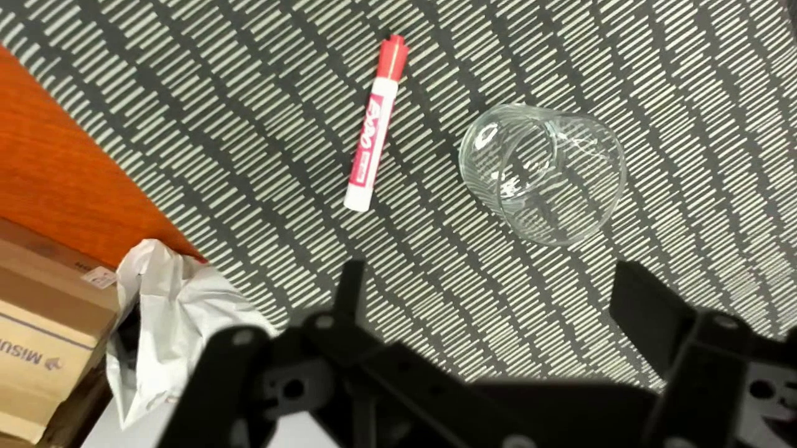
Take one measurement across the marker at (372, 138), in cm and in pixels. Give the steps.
Actual size ≈ 12.0 cm
Edge pixels: (355, 210), (397, 35)
Size in pixels = √((397 - 355)² + (210 - 35)²) = 180 px
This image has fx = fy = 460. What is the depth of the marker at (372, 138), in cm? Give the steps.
Distance from the camera = focal length × actual size / size in pixels = 460 × 12.0 / 180 = 30.7 cm
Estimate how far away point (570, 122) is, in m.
0.347
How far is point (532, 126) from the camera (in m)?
0.334
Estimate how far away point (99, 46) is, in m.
0.282
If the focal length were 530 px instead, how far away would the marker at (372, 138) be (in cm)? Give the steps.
Distance from the camera = focal length × actual size / size in pixels = 530 × 12.0 / 180 = 35.3 cm
